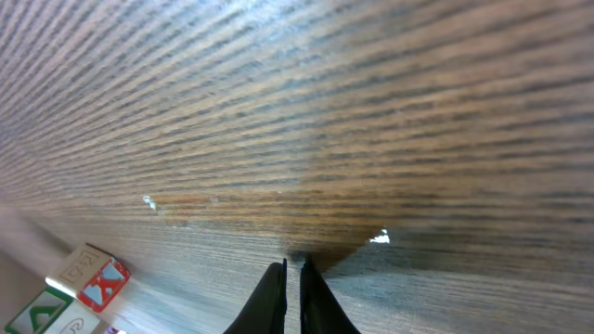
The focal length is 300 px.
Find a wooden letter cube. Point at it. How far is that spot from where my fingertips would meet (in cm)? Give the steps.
Where the fingertips would meet: at (293, 276), depth ≈ 9.5 cm
Wooden letter cube: at (89, 276), depth ≈ 19.0 cm
Forward = object depth - fingertip depth = 19.0 - 9.5 = 9.5 cm
Right of the fingertips ≈ -13.1 cm
Down from the fingertips ≈ 3.6 cm
Distance = √(forward² + right² + down²) = √(9.5² + (-13.1)² + 3.6²) = 16.6 cm
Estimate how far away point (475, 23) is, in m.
0.036
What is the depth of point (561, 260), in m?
0.054
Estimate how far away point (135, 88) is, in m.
0.072
